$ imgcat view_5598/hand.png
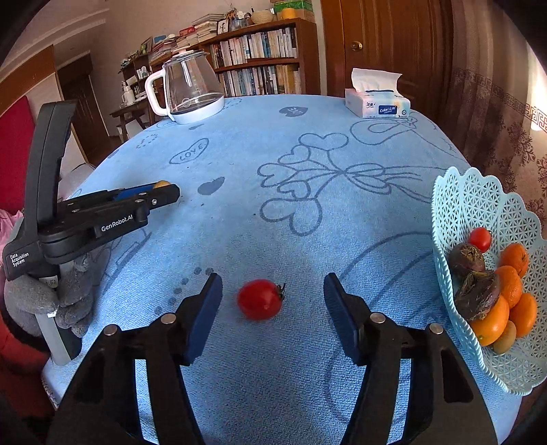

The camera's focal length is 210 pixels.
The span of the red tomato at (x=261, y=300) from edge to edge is 3.0 cm.
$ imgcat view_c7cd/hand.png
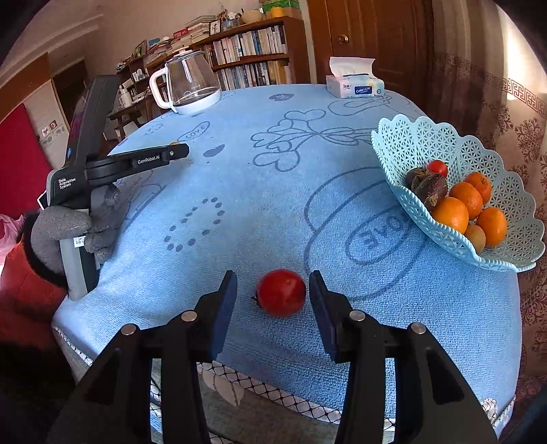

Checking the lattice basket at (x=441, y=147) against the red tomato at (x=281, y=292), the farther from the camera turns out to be the lattice basket.
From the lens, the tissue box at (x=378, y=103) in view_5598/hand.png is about 32.8 cm away.
